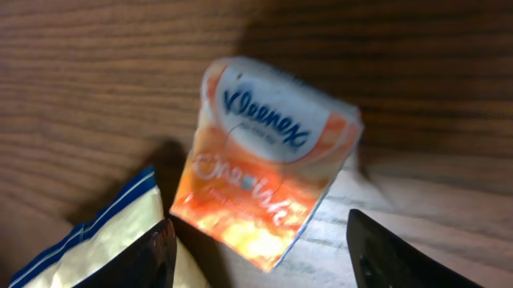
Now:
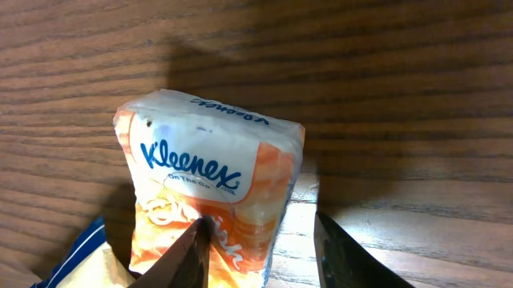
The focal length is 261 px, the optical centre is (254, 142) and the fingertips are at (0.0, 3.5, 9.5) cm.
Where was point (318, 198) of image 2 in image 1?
[354, 165]
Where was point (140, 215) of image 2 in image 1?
[191, 165]
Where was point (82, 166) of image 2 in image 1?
[132, 123]
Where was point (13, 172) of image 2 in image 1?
[64, 125]
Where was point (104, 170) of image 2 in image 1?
[152, 128]
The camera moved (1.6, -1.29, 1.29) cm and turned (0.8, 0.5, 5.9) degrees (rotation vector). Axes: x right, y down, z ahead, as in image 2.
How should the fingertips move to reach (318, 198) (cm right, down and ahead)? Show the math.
Same point in image 1: (354, 165)
Lens distortion: small
Without the rotation = (354, 165) rotated by (-0.8, -0.5, -5.9) degrees = (354, 158)
Disparity in y = 158 - 198 = -40 px
Pixels from centre = 158 - 142 = 16 px
Depth = (focal length * move down - pixels from centre * move ahead) / disparity = (261 * (-1.29) - 16 * 1.29) / (-40) = (-336.69 - 20.64) / (-40) = -357.33 / (-40) = 8.9 cm
Right of the camera = (x - centre x) * depth / focal length = (318 - 254) * 8.9 / 261 = 2.2 cm
Down from the camera = (y - centre y) * depth / focal length = (198 - 142) * 8.9 / 261 = 1.9 cm
From the fingertips = (right, down, depth) - fingertips = (2.2, 1.9, 8.9) - (0.0, 3.5, 9.5) = (2.2, -1.6, -0.6) cm
Between the fingers? maybe
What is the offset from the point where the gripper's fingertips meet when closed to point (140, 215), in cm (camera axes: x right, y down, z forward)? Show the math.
Same point in image 1: (191, 165)
Lens distortion: small
Without the rotation = (191, 165) rotated by (-0.8, -0.5, -5.9) degrees = (191, 175)
Disparity in x = 191 - 140 = 51 px
Pixels from centre = 191 - 254 = -63 px
Depth = (focal length * move right - pixels from centre * move ahead) / disparity = (261 * 1.6 - (-63) * 1.29) / 51 = (417.6 - (-81.27)) / 51 = 498.87 / 51 = 9.8 cm
Right of the camera = (x - centre x) * depth / focal length = (140 - 254) * 9.8 / 261 = -4.3 cm
Down from the camera = (y - centre y) * depth / focal length = (215 - 142) * 9.8 / 261 = 2.7 cm
From the fingertips = (right, down, depth) - fingertips = (-4.3, 2.7, 9.8) - (0.0, 3.5, 9.5) = (-4.3, -0.8, 0.3) cm
Between the fingers? maybe
